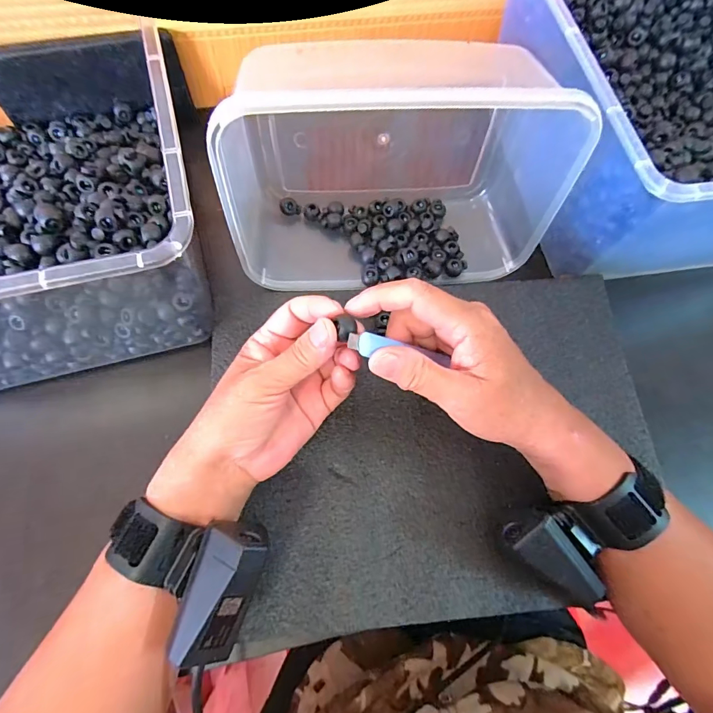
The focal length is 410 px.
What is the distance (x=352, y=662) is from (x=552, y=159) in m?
0.48

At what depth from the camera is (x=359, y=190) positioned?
0.37m

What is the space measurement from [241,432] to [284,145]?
0.24 m

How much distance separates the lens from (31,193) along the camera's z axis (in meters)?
0.30

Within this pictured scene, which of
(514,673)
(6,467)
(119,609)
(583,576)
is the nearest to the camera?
(119,609)

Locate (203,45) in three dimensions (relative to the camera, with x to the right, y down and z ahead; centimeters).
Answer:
(-14.3, -29.2, 38.1)

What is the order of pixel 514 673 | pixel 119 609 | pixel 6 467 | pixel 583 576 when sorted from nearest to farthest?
pixel 119 609 → pixel 583 576 → pixel 6 467 → pixel 514 673

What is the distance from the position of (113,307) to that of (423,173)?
0.28m

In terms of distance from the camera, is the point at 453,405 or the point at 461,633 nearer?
the point at 453,405

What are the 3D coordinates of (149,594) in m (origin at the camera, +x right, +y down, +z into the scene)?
(-0.114, 0.131, 0.223)

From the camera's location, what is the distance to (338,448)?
305 millimetres

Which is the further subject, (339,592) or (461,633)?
(461,633)

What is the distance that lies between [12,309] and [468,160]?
368 millimetres

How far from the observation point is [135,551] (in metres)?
0.22

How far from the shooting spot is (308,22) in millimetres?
389

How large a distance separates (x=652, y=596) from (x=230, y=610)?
25.0 centimetres

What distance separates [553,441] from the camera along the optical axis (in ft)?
0.76

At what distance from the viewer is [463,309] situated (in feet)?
0.74

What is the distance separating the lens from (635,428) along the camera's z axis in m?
0.32

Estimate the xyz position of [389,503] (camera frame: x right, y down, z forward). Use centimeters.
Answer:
(2.4, 10.6, 29.3)

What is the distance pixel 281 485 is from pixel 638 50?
473 millimetres

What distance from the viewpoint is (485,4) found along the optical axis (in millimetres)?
388

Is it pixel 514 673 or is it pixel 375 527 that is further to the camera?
pixel 514 673
